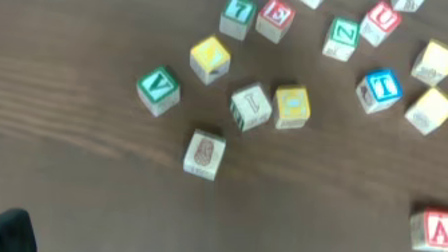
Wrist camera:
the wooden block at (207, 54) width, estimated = 3.9 cm
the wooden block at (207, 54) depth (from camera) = 43.1 cm
